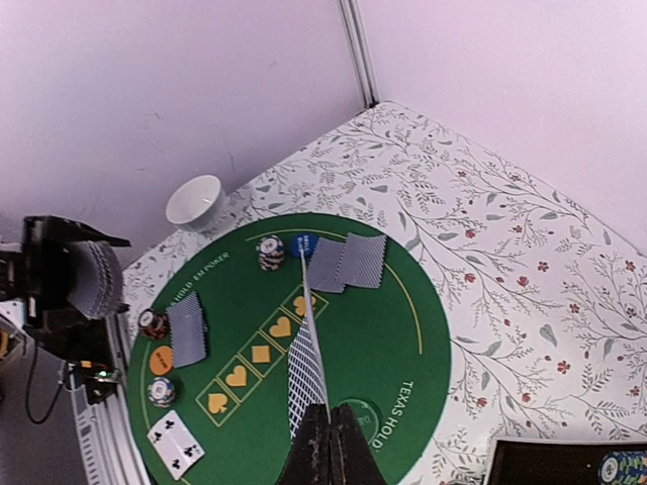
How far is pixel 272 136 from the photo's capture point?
719 mm

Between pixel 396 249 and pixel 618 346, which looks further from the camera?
pixel 396 249

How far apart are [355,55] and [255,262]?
0.497 meters

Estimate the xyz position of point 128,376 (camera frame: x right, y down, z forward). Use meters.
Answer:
(-0.314, 0.218, 0.460)

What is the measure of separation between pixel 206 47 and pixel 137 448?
0.666 metres

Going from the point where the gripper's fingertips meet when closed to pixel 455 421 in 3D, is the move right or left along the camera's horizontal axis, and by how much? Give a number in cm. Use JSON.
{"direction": "right", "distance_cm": 14.2}

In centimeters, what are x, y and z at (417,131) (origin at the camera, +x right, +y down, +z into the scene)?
(18.1, -21.4, 64.1)

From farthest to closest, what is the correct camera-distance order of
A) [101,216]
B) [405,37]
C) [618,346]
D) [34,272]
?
[101,216]
[405,37]
[618,346]
[34,272]

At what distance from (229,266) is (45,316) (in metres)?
0.339

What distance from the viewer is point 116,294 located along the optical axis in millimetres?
225

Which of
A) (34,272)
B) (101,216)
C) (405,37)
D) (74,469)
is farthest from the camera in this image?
(101,216)

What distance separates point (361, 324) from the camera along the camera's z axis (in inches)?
16.81

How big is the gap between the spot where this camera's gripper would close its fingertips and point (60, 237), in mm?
270

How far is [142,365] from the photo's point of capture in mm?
469

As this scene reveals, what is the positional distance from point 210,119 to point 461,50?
1.559 ft

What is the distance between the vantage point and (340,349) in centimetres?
41.5

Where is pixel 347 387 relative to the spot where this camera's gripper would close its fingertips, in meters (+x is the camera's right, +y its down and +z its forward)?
(0.025, 0.121, 0.287)

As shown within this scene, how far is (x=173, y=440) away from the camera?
0.378 m

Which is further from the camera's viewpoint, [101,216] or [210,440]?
[101,216]

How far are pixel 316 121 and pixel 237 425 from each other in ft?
2.080

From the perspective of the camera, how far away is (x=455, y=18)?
1.422 ft

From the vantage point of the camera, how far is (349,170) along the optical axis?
620 mm

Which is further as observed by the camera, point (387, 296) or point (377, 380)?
point (387, 296)

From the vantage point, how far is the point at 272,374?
0.415m

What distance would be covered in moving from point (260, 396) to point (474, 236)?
364 mm

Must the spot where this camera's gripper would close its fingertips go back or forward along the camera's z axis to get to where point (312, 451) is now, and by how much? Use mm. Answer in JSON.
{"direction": "back", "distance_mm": 26}

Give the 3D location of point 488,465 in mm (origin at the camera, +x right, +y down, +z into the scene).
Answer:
(159, 219, 260)
